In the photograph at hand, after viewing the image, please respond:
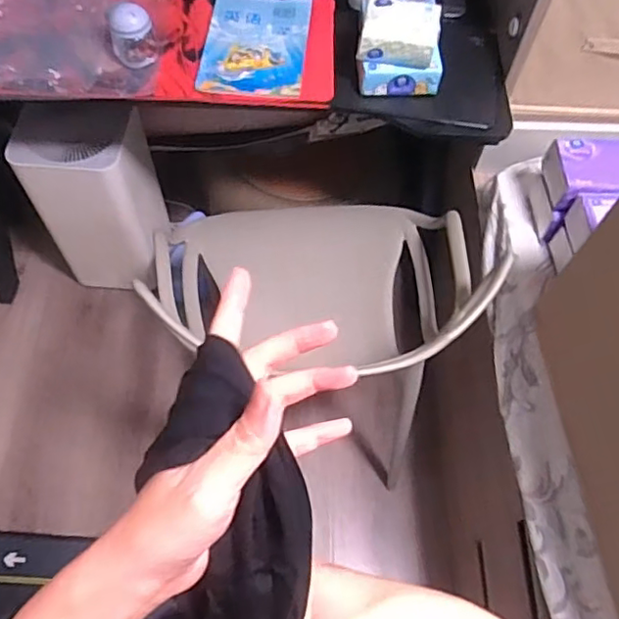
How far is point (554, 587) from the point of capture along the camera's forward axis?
2.852 feet

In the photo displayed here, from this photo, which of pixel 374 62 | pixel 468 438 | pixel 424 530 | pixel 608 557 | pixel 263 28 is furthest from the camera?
pixel 424 530

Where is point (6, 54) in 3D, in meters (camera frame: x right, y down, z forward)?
(-0.556, -0.468, 1.097)

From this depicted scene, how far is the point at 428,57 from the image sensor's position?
998 millimetres

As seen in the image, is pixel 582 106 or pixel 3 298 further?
pixel 3 298

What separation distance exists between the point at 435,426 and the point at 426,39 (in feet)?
3.04

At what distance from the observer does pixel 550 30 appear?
104.5cm

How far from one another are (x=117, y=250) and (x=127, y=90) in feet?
1.86

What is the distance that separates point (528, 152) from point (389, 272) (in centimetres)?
36.6

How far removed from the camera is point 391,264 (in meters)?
1.22

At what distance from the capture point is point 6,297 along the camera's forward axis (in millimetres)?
1719

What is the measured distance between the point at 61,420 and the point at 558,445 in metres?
1.22

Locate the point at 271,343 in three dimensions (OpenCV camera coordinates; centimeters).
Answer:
(-2.1, 1.9, 33.6)

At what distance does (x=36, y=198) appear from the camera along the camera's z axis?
55.35 inches

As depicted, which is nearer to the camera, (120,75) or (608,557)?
(608,557)

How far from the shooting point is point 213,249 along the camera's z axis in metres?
1.24

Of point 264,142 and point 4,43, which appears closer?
point 4,43

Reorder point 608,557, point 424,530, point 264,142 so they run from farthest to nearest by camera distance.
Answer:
point 264,142 → point 424,530 → point 608,557

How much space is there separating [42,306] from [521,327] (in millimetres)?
1321

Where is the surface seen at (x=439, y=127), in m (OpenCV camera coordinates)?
(0.236, -0.331, 1.098)

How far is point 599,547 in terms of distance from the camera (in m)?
0.83

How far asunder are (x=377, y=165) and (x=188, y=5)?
68.2 centimetres

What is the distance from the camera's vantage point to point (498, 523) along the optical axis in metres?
1.13
